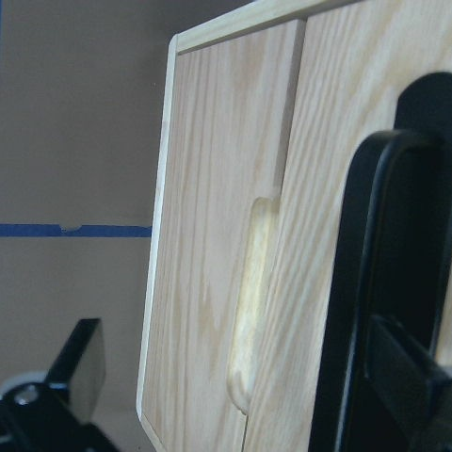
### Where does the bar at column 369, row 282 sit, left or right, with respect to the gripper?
right

